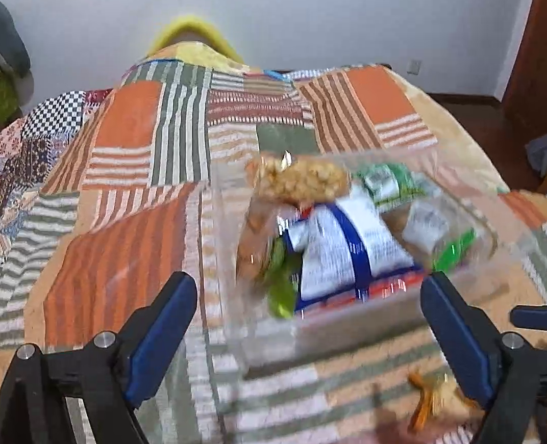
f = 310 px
checking depth order, the yellow-orange snack pack at (431, 399) or the patchwork bedspread at (130, 228) nearer the camera? Reply in plain English.
It looks like the yellow-orange snack pack is nearer.
checking depth order, the nut bar at (296, 179) or the surface at (456, 272) nearer the camera? Reply in plain English.
It looks like the surface at (456, 272) is nearer.
checking depth order, the surface at (407, 216) or the surface at (197, 30) nearer the camera? Reply in plain English.
It looks like the surface at (407, 216) is nearer.
checking depth order, the surface at (463, 362) or the surface at (442, 208) nearer the camera? Reply in plain English.
It looks like the surface at (463, 362) is nearer.
checking depth order, the surface at (334, 173) or the surface at (339, 240) nearer the camera? Reply in plain English.
It looks like the surface at (339, 240) is nearer.
